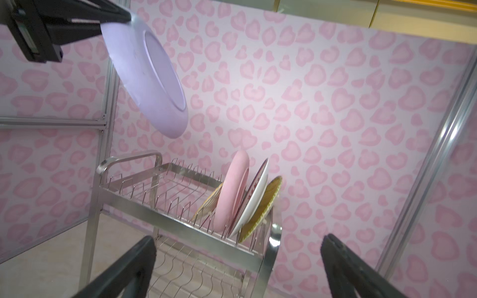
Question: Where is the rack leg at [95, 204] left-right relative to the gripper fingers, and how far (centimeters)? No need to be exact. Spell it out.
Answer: Left: thirty centimetres

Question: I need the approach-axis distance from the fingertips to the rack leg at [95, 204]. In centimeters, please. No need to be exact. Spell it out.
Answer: Twenty-two centimetres

